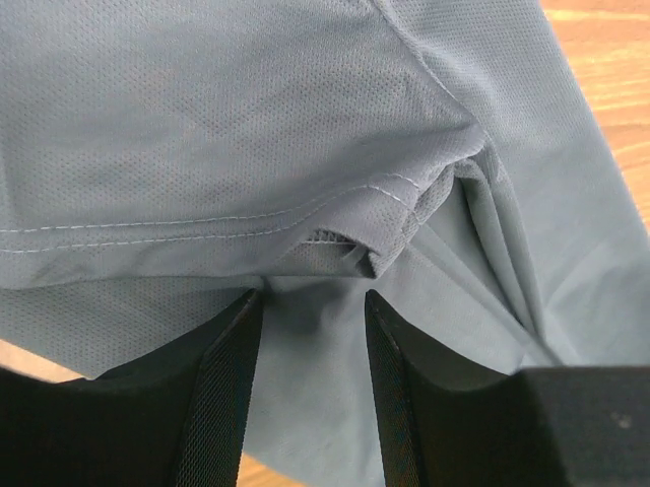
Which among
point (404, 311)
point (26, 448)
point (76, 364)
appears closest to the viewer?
point (26, 448)

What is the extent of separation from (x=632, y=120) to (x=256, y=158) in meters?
0.193

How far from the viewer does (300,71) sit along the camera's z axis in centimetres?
13.4

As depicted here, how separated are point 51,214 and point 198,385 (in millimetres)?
81

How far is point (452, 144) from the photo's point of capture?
0.150 metres

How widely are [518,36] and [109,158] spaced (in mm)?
158

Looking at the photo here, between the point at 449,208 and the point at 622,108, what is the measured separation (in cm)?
10.9

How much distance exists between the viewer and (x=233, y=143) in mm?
132

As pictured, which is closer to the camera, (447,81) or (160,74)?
(160,74)

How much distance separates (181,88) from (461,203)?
0.120m

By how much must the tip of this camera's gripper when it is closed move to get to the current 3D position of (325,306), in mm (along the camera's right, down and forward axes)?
(6, 5, 10)

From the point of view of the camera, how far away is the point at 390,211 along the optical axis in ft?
0.455

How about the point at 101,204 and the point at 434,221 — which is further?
the point at 434,221

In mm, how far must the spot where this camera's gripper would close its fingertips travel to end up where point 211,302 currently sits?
36

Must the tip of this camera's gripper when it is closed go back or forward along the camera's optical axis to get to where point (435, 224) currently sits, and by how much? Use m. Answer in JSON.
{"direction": "forward", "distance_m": 0.023}

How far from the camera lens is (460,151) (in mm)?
150

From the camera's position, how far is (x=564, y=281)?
0.688ft

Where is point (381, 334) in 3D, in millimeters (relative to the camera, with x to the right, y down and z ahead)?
(14, 22, 102)

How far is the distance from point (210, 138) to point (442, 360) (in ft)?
0.321

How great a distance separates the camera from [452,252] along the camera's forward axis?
179mm

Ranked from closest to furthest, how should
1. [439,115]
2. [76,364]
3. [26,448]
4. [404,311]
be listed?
[26,448]
[76,364]
[439,115]
[404,311]

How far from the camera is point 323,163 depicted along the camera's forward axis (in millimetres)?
144

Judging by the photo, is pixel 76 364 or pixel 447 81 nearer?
pixel 76 364

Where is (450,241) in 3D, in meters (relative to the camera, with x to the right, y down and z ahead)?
(0.055, -0.003, 0.178)

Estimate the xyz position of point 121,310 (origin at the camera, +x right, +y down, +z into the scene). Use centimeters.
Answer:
(-6.9, 2.1, 13.2)

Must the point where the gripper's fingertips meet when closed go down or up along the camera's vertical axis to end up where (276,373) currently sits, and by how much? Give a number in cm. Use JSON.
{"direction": "down", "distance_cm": 3.2}

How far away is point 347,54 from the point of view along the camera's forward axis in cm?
13.7
